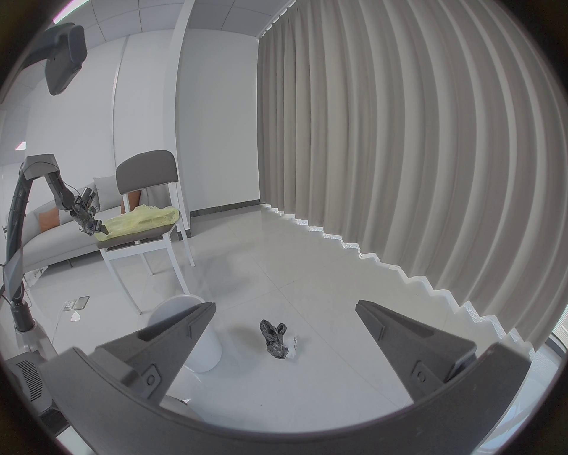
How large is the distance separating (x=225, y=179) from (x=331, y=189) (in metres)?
1.57

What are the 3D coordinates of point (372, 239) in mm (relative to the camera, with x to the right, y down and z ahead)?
(649, 86, 1037)

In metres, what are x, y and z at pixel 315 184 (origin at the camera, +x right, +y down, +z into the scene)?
(0.302, -0.410, 1.419)

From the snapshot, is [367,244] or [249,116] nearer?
[367,244]

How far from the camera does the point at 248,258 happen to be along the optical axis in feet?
3.69

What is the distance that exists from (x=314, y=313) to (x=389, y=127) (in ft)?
3.75

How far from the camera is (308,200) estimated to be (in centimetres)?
164.7

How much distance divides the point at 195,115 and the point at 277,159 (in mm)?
1299

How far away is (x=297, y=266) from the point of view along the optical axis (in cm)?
103.3

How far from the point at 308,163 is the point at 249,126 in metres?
1.28

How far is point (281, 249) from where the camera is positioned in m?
1.25

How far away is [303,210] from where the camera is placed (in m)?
1.71

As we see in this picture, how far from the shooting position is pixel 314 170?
1370mm

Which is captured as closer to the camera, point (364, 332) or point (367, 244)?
point (364, 332)

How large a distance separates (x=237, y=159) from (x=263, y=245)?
1.51 meters

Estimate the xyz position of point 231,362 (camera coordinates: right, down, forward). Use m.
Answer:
(-0.201, 0.515, 0.452)

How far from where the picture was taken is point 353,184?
1.05 m

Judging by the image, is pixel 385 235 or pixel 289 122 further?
pixel 289 122

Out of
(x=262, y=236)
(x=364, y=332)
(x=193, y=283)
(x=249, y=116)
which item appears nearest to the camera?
(x=364, y=332)

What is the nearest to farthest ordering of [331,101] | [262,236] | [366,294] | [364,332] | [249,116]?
[364,332]
[366,294]
[331,101]
[262,236]
[249,116]

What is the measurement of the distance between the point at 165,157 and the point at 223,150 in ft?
4.75

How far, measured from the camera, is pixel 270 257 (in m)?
1.14

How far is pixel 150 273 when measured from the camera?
87.0 centimetres
